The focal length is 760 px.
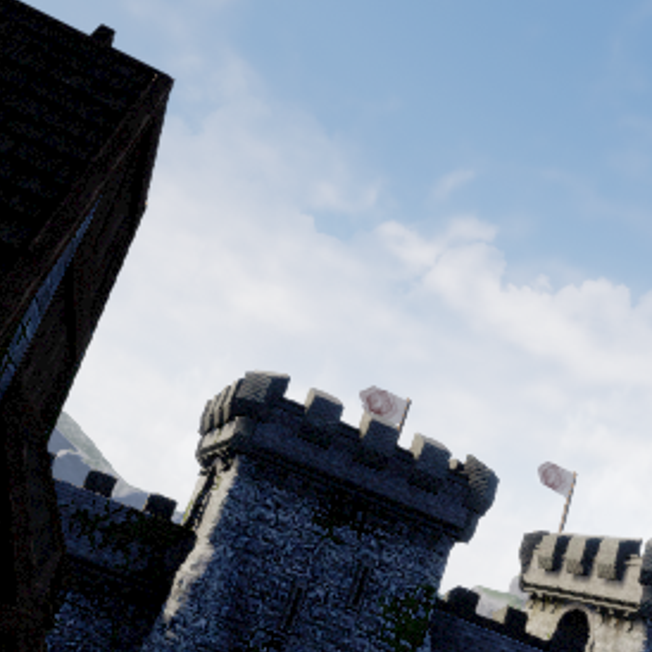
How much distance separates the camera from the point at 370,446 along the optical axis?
3078 cm

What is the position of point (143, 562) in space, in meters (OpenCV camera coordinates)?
(-7.45, 9.78, 30.59)

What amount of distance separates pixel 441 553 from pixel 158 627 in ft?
38.9

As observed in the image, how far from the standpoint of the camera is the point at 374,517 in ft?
103

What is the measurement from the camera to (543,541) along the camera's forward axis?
42149 millimetres

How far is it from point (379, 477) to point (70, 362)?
76.3 feet

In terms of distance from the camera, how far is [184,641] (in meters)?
27.4

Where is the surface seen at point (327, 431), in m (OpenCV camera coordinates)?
(0.02, 4.37, 30.40)

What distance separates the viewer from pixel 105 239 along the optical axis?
768 centimetres

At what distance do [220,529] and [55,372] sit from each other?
72.7 ft

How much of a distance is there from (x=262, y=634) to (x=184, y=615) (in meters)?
3.28

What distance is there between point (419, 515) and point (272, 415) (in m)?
7.46

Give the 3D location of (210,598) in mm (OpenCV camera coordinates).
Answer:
(-4328, 10271, 28000)

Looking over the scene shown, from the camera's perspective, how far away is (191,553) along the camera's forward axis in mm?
29527

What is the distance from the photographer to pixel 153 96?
6.25m

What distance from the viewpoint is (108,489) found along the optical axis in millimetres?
34789

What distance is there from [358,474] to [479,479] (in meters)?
5.34

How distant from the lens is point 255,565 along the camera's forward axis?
29.4 metres
